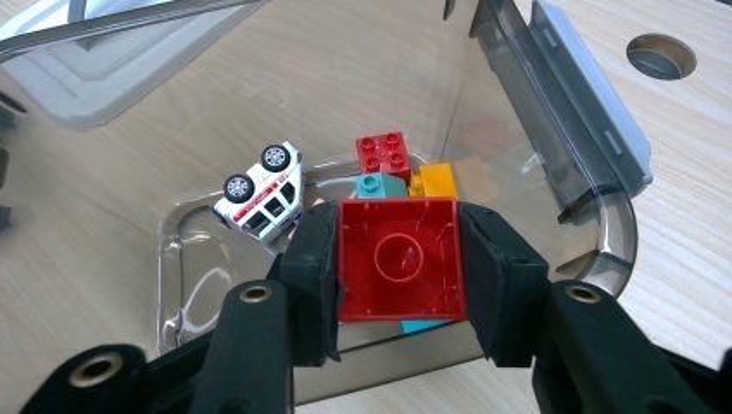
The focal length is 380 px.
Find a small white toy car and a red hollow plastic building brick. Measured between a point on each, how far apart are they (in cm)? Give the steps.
Small white toy car: at (259, 204), depth ≈ 21.7 cm
Red hollow plastic building brick: at (399, 254), depth ≈ 9.8 cm
Offset across the image ≈ 7.1 cm
Depth offset = 21.7 - 9.8 = 11.9 cm
Distance = √(offset across the image² + depth offset²) = √(7.1² + 11.9²) = 13.9 cm
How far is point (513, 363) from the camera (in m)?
0.076
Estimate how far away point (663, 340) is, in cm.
21.1
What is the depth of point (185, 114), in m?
0.217
